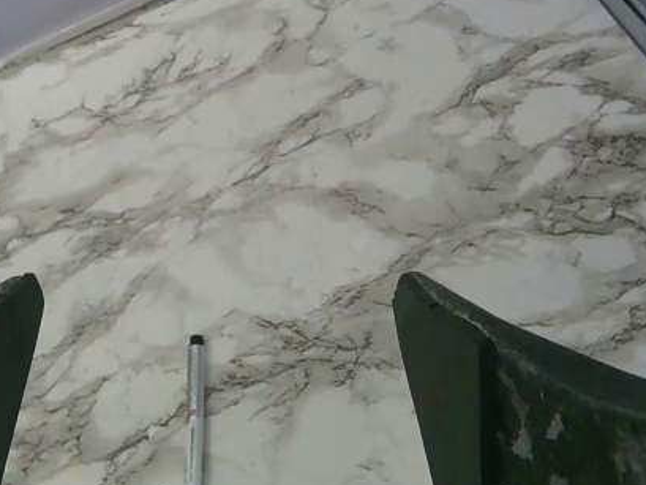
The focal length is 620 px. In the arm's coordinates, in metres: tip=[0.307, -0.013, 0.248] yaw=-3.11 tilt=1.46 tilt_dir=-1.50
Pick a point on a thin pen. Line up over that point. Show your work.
Thin pen: at (193, 433)
Where the gripper would land: (377, 470)
Offset right in the picture ~ -0.107 m
Offset up in the picture ~ 0.028 m
Picture right, in the arm's axes = (cos(yaw), sin(yaw)) = (cos(-3.11), sin(-3.11)) = (-1.000, -0.032)
Picture up, in the arm's axes = (-sin(yaw), cos(yaw)) = (0.032, -1.000)
Move = offset right * picture right + offset up * picture up = -0.107 * (-1.000, -0.032) + 0.028 * (0.032, -1.000) = (0.108, -0.025) m
New position = tip + move = (0.307, -0.013) + (0.108, -0.025) = (0.415, -0.038) m
Distance to move = sqrt(0.108**2 + (-0.025)**2) = 0.111 m
Lined up already (within 0.02 m)? 0.111 >= 0.02, so no
